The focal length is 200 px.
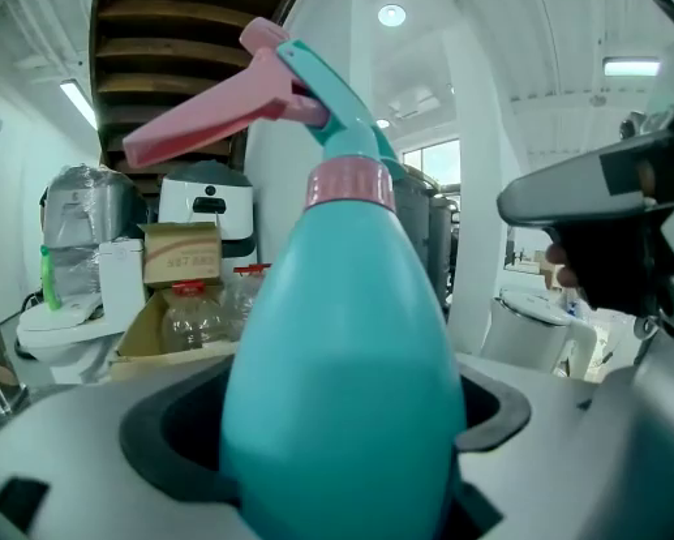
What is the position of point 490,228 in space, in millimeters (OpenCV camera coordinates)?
(821, -214, 874)

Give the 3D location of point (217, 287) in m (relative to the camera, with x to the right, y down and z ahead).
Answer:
(-0.526, 0.081, 0.791)

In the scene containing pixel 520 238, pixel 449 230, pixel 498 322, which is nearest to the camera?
pixel 498 322

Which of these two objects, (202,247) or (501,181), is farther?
(501,181)

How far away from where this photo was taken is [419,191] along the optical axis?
0.898 meters

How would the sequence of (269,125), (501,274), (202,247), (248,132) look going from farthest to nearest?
(248,132), (269,125), (501,274), (202,247)

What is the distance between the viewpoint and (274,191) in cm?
101.3

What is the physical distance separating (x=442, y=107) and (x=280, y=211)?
6.335 meters

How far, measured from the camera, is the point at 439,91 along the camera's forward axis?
367.5 cm

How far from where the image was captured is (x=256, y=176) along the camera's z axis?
4.535 ft

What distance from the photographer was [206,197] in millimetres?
840

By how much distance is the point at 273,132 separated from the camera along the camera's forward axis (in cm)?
103.3

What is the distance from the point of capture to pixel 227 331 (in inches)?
27.22

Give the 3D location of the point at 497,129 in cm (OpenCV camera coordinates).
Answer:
(86.8, -75.5, 73.4)

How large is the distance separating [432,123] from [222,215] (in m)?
6.935

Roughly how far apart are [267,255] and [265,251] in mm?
69

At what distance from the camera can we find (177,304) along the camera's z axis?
0.588 m

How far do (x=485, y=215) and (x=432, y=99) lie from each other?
5.774m

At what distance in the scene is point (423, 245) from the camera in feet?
3.271

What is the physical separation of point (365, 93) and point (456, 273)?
1033 mm

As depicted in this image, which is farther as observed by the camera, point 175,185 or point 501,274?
point 501,274

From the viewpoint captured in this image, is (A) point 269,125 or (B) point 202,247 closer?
(B) point 202,247

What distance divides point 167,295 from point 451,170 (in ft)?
25.569
